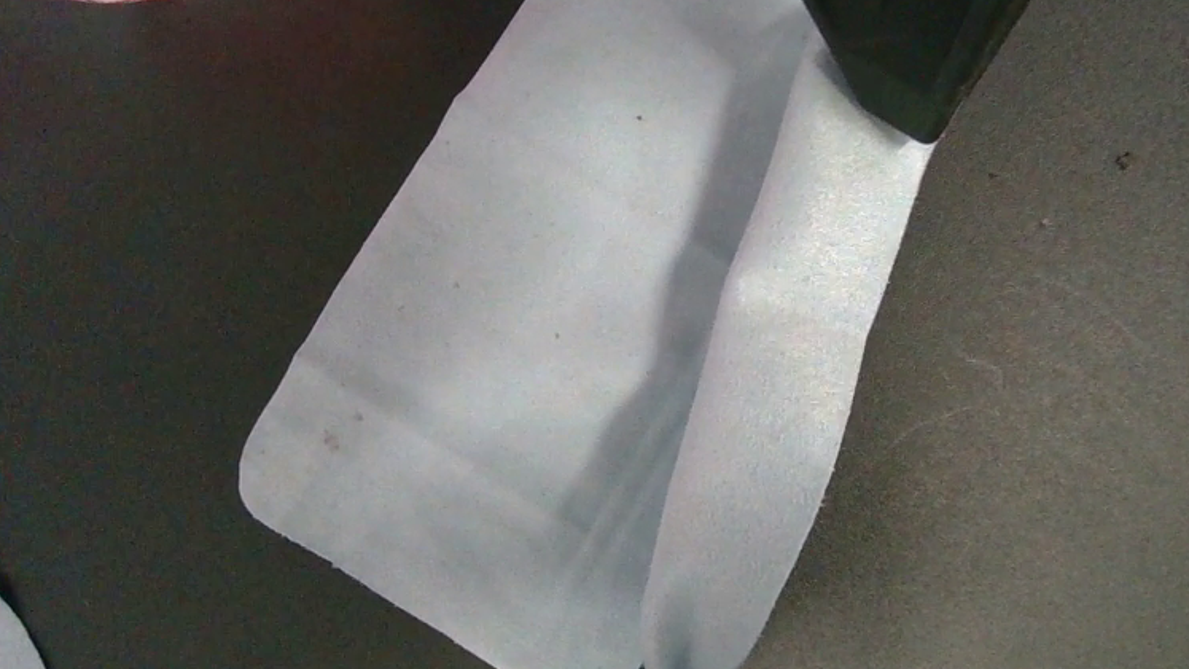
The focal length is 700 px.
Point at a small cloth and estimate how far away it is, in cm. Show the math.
Location: (535, 325)
Edge pixels: (415, 165), (842, 434)
Size in pixels = √((842 - 415)² + (434 - 165)²) = 505 px
Physical size ≈ 8.8 cm
Depth = focal length × physical size / size in pixels = 700 × 8.8 / 505 = 12.2 cm
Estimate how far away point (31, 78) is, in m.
0.131
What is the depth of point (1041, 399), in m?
0.119
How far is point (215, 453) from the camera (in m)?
0.128
